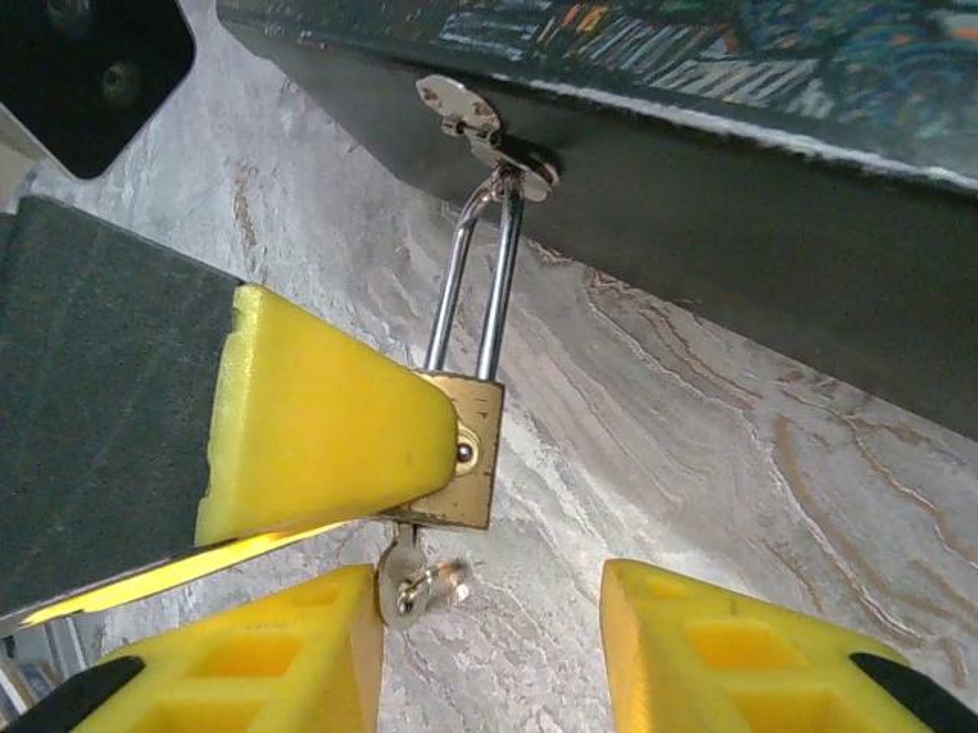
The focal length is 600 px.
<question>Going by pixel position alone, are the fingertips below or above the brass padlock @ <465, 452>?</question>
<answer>The fingertips appear below the brass padlock @ <465, 452> in the frame.</answer>
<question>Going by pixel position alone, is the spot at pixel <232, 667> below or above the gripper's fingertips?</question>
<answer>In the image, the spot at pixel <232, 667> is below the gripper's fingertips.</answer>
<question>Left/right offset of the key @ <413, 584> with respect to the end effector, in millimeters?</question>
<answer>Roughly 14 mm left.</answer>
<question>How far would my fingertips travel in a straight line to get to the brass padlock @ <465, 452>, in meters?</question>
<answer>Looks like 0.023 m.</answer>
